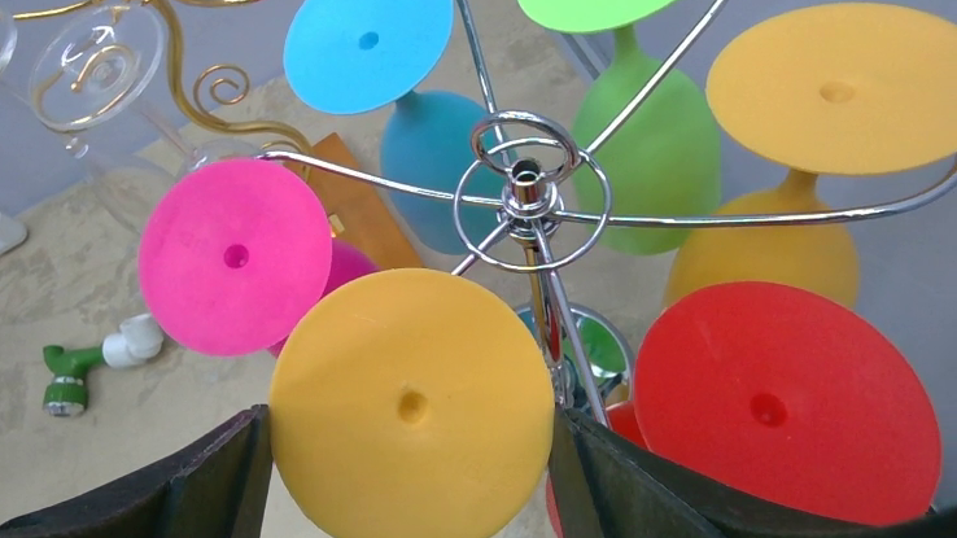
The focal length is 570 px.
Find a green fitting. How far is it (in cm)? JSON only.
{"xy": [71, 364], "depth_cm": 59.9}
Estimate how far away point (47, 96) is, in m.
0.260
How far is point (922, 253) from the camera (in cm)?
35.2
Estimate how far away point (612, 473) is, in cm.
10.1
